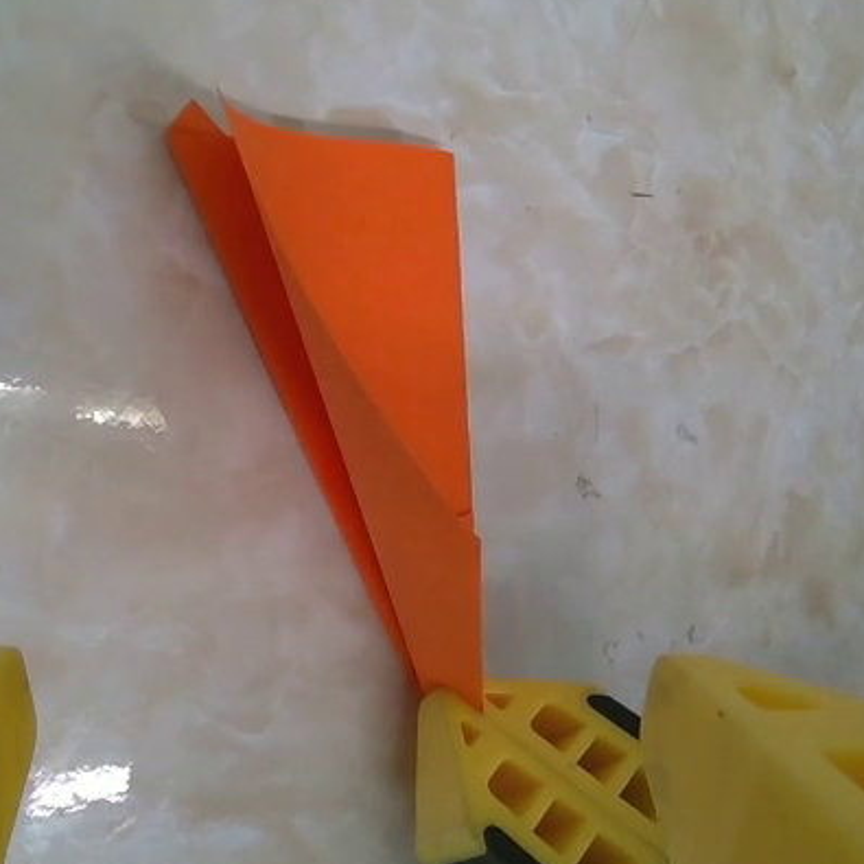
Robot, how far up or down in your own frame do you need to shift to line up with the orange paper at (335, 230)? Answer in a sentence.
You need 1.2 cm up.

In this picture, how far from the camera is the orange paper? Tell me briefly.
Maybe 21.0 cm.

